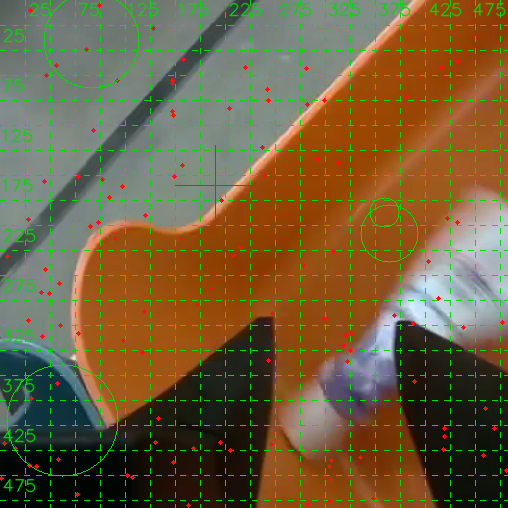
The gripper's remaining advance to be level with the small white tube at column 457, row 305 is 26 mm.
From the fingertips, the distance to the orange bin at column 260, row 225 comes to 59 mm.
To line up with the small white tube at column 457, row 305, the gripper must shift right.
